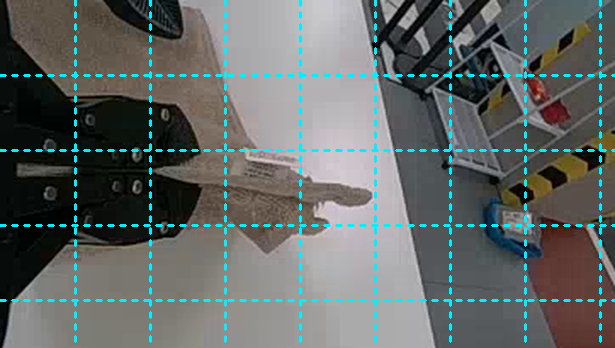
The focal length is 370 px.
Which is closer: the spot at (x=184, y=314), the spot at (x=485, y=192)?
The spot at (x=184, y=314)

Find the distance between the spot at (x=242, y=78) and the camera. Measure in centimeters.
42.2 centimetres

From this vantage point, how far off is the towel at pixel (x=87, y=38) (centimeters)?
33.5 centimetres

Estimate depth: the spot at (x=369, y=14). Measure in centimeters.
249.9 centimetres

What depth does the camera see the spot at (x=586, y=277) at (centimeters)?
207.9 centimetres

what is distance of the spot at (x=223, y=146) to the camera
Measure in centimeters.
34.1 centimetres

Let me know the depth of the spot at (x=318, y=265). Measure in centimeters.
34.0 centimetres

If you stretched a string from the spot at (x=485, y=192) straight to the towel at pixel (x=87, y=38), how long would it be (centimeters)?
208.0 centimetres

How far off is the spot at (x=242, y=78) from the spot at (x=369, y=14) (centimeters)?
235.7 centimetres

